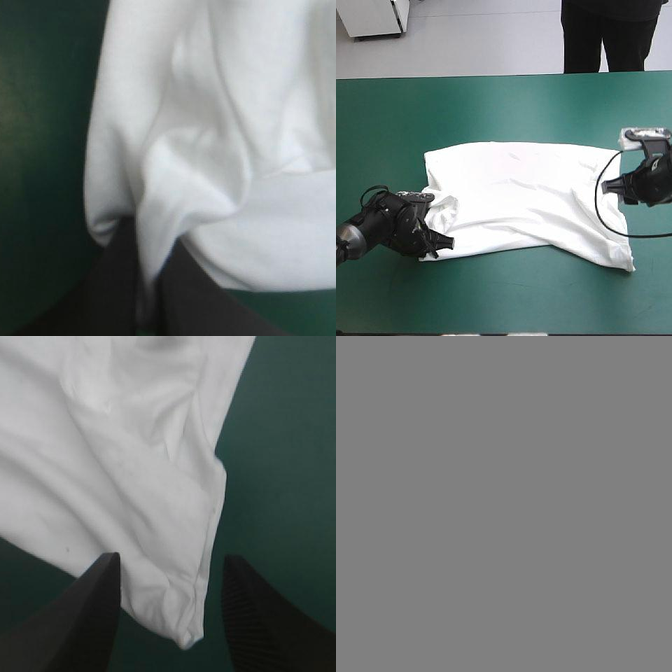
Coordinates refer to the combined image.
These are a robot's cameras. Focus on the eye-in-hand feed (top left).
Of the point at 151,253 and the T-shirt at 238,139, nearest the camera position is the point.
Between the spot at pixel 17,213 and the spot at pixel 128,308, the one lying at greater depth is the spot at pixel 17,213.
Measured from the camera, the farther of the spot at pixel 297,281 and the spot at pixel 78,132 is the spot at pixel 297,281.
